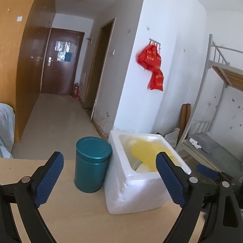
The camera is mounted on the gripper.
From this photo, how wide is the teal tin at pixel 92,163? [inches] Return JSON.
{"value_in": 3.1}
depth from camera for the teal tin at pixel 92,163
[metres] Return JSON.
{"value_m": 0.270}
